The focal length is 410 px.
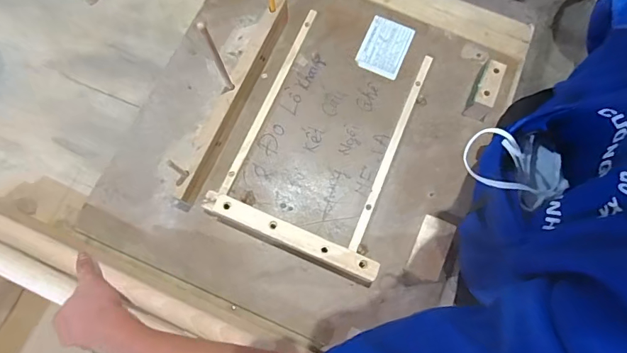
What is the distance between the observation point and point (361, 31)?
28.80 inches

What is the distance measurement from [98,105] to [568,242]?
2.346 ft

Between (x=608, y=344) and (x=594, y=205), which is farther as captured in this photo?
(x=594, y=205)

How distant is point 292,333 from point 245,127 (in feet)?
1.076

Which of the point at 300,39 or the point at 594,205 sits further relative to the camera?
the point at 300,39

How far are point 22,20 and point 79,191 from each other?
0.344 meters

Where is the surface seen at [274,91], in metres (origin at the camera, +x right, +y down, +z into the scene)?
(-0.066, -0.143, 0.692)

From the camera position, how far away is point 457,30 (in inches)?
29.92

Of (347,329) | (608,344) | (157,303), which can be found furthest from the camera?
(347,329)

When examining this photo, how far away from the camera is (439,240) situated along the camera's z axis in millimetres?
612

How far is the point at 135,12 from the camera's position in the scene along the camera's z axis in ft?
2.435

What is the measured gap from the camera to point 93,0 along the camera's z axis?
0.745 meters

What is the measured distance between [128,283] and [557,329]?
52.9 centimetres

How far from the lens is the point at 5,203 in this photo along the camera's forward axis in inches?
25.46

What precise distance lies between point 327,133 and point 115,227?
1.191ft

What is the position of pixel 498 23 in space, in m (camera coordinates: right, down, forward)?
(0.341, -0.283, 0.760)

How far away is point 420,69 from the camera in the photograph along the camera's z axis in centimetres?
70.6

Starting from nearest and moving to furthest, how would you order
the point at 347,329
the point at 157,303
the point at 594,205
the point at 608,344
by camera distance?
the point at 608,344 → the point at 594,205 → the point at 157,303 → the point at 347,329

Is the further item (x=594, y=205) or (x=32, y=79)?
(x=32, y=79)

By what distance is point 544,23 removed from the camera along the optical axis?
1.750m

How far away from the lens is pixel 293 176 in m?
0.659

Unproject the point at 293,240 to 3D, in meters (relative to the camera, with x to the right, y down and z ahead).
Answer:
(-0.029, 0.091, 0.585)

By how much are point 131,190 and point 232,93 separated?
22.1cm
